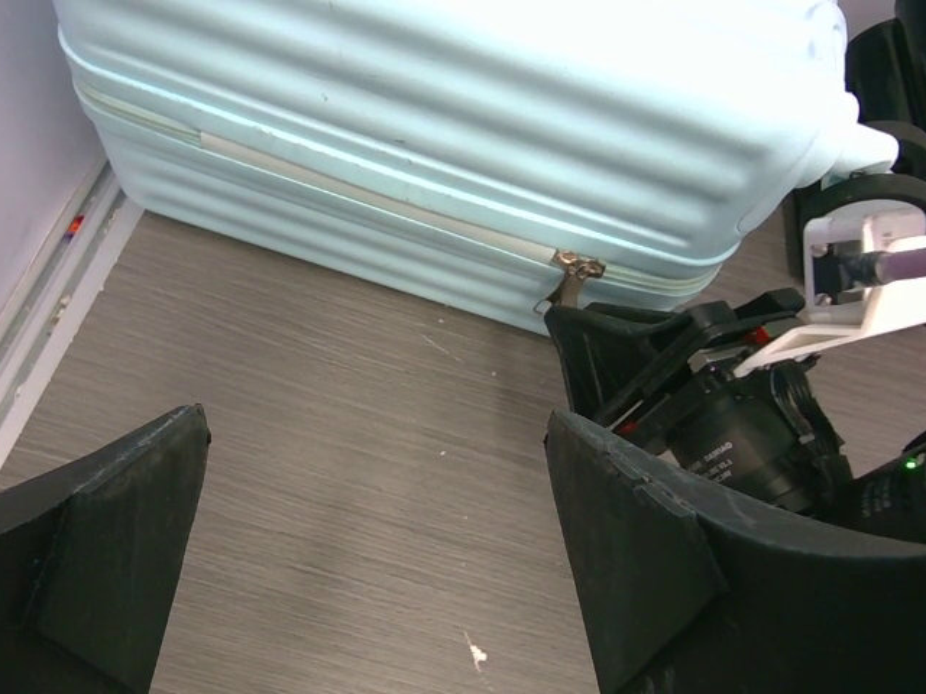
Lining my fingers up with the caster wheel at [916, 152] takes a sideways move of 0.26 m right.
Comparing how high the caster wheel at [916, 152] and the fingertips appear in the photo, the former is higher.
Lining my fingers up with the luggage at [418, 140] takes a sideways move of 0.02 m right.
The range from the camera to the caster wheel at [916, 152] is 0.30 m.
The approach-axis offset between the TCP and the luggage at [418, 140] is 0.20 m.
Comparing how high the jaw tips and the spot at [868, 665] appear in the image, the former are higher.
